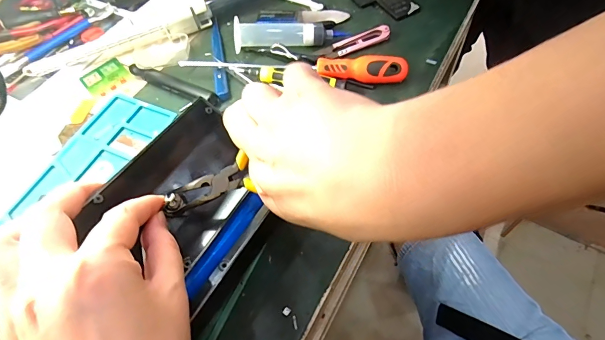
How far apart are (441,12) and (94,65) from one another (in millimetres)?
448

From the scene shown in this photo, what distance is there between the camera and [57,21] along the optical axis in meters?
0.48

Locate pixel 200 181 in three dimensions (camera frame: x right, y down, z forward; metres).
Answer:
(-0.072, 0.008, 0.250)

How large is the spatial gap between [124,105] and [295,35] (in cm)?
21.8

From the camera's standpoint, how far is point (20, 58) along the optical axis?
18.17 inches

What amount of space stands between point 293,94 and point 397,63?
216 millimetres

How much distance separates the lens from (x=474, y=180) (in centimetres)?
12.2

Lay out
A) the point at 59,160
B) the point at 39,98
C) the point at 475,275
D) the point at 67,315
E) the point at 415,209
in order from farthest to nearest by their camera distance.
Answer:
the point at 475,275
the point at 39,98
the point at 59,160
the point at 67,315
the point at 415,209

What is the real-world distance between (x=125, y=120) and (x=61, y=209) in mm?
222

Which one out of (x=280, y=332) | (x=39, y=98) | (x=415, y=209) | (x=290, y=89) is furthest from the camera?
(x=39, y=98)

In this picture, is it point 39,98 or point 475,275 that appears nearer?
point 39,98

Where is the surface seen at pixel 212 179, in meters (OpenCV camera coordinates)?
(-0.062, 0.006, 0.247)

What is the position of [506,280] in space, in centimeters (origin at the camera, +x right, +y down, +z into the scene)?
(30.7, 16.6, 53.7)

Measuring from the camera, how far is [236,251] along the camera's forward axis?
0.25m

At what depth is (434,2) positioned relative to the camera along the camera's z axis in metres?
0.46

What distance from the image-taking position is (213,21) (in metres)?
0.47

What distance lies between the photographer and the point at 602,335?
2.984 ft

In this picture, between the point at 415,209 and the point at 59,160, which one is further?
the point at 59,160

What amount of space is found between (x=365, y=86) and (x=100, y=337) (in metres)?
0.33

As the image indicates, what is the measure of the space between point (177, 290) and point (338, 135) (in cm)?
12.4

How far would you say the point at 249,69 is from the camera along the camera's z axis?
401 mm

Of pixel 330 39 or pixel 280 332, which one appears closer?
pixel 280 332

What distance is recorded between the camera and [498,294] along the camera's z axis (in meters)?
0.51
